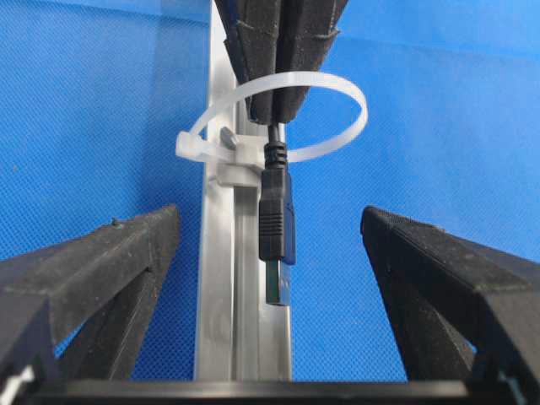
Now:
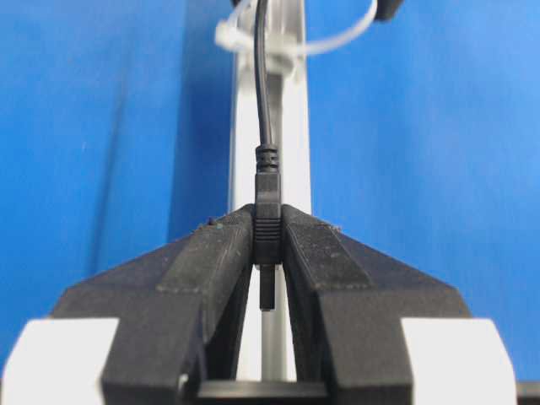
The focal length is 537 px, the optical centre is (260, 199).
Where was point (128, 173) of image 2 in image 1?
hidden
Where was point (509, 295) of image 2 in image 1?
out of view
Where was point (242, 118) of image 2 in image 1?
[209, 251]
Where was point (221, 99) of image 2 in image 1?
[189, 213]
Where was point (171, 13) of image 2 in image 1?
[132, 107]
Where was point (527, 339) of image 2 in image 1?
out of view
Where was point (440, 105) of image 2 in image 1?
[447, 205]
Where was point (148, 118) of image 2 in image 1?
hidden
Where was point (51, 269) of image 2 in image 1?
out of view
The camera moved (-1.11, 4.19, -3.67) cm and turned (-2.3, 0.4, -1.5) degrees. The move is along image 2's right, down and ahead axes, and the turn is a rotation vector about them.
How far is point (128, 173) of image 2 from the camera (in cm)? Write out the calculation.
Same point in image 1: hidden, so can't triangulate
Depth ≈ 22.2 cm
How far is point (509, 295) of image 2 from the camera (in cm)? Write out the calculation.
Same point in image 1: out of view, so can't triangulate
Depth ≈ 22.9 cm
